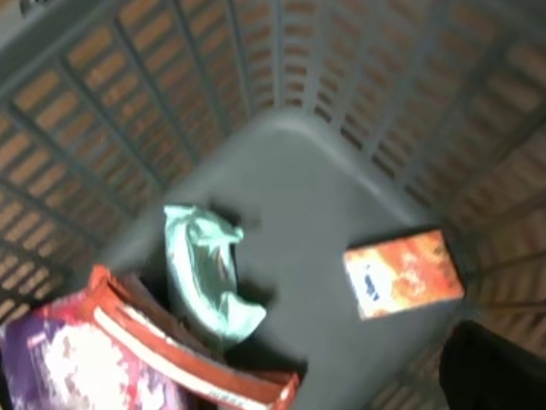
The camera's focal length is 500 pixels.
How long is the package located at [401, 270] from one end to the other, in mm? Answer in a sentence.
=> The real-world length of the package located at [401, 270] comes to approximately 76 mm.
90 mm wide hole, the package located at [401, 270] pass or not
Yes or no?
=> yes
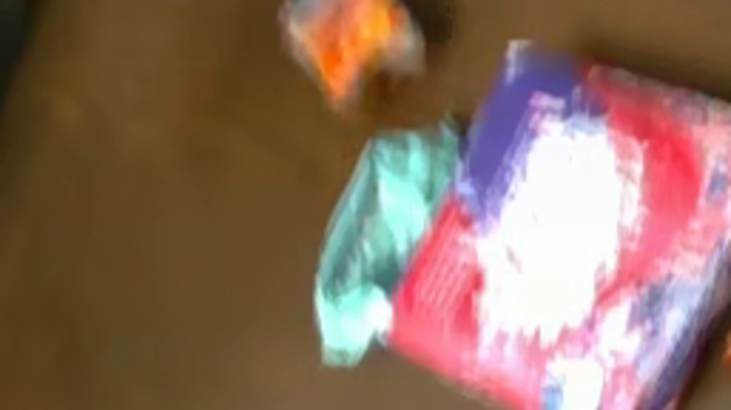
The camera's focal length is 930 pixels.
How long is the green packet located at [405, 172] from one end to the other, in mm? Answer in a sentence.
=> The real-world length of the green packet located at [405, 172] comes to approximately 109 mm.
